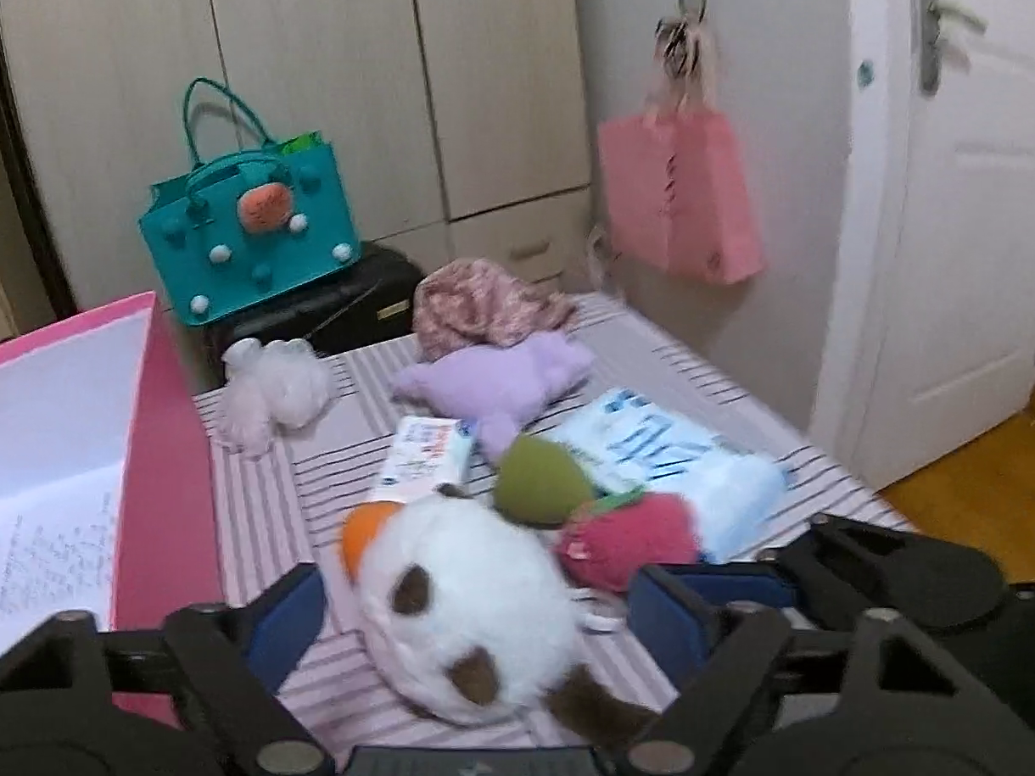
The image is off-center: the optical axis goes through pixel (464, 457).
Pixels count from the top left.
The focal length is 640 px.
[request] Give the 3D coordinates of the pink fluffy ball relative to the camera origin, in centimeters, with the axis convention x right, y down, z forward.
[reply] (6.3, 4.3, 23.3)
[request] Give me the signed offset of the pale fluffy toy from the camera along each of the axes x right, y down, z forward, in centimeters.
[reply] (-11.3, -2.1, 36.5)
